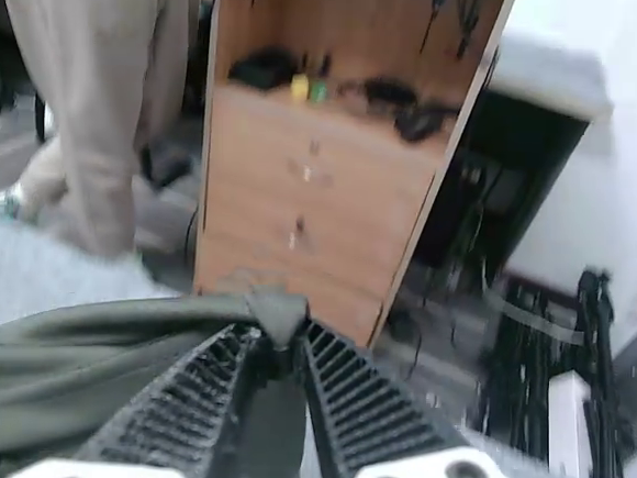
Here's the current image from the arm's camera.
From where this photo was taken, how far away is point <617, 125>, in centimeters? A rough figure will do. 116 cm.
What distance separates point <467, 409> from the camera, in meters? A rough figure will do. Maybe 1.18 m.
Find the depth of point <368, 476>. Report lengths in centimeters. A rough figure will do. 7 cm from the camera.
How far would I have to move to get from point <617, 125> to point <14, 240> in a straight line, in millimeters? Around 1228 mm, point to point.
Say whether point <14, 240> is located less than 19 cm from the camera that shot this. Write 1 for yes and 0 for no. 0
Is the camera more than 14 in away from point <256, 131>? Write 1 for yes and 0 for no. 1
